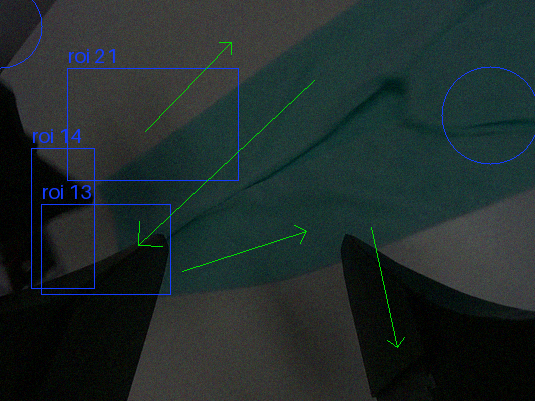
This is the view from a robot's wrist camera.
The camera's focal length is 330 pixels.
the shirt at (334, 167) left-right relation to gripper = right
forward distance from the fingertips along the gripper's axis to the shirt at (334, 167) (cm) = 15
